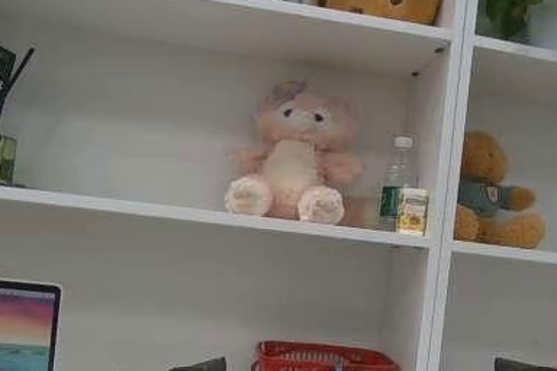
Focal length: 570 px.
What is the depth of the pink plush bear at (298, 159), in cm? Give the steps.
Actual span: about 17.9 cm
Opposite edges: (261, 144), (351, 181)
Span in the image = sqrt((351 - 261)^2 + (181 - 144)^2) = 97 px
Depth = focal length * actual span / span in the image = 570 * 17.9 / 97 = 105.2 cm
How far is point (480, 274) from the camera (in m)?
1.196
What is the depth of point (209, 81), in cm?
110.5
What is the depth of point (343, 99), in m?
1.135
